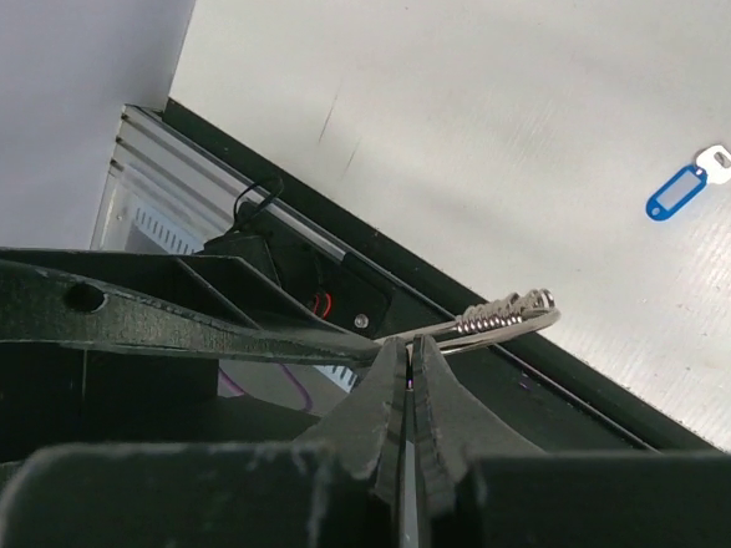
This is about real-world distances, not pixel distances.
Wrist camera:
The direct distance between pixel [339, 47] and pixel [184, 392] works out to 398 mm.
From where the picture was taken, pixel [666, 426] is about 403 mm away.
Measured from the camera, pixel [339, 47] is 502 mm away.
Measured point to point, pixel [497, 64] and pixel [365, 174] are 153 mm apart.
The distance from the camera to pixel [42, 174] is 627 mm.
Pixel [365, 174] lies at roughly 506 mm from the camera.
From the viewpoint of this photo, pixel [363, 81] is 494 mm away.
